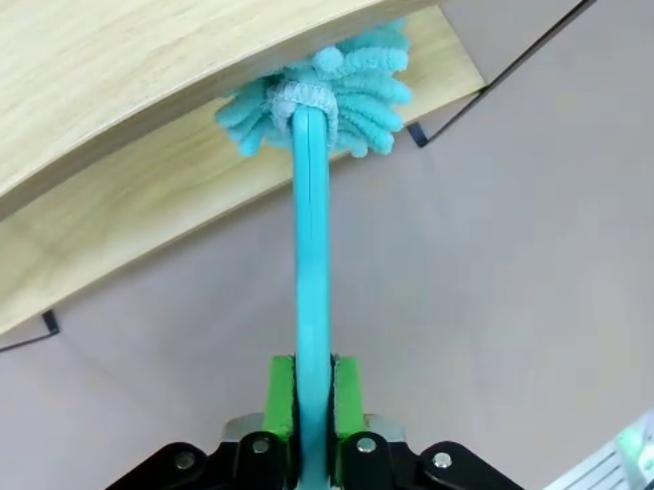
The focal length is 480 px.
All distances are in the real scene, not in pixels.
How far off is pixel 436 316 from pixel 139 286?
278 mm

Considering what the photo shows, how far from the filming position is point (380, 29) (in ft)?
0.423

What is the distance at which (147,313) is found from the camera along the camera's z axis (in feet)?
1.389

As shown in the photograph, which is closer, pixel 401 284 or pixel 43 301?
pixel 43 301

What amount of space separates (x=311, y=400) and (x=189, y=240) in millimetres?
332

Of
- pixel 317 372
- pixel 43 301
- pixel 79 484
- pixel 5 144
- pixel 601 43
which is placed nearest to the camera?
pixel 5 144

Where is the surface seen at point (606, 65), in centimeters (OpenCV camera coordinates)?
(32.4, -20.6, 46.6)

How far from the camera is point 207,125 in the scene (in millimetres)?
272

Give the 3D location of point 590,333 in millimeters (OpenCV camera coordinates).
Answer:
(279, 92, 453)

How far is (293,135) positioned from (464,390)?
38.3 centimetres

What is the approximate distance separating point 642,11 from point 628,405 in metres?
0.484

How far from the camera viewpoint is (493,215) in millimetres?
449

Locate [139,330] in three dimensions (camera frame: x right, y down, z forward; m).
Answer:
(-0.174, 0.080, 0.422)

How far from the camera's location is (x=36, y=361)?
41.2 cm

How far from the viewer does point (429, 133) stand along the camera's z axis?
1.469 feet

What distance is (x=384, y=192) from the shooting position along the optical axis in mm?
443

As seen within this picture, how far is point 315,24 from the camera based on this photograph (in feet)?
0.317

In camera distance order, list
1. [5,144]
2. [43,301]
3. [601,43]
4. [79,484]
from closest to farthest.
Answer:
[5,144]
[43,301]
[79,484]
[601,43]

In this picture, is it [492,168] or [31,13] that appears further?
[492,168]

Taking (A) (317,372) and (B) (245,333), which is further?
(B) (245,333)

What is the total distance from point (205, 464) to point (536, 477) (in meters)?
0.472

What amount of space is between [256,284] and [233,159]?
0.592ft

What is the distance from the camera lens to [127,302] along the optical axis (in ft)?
1.386
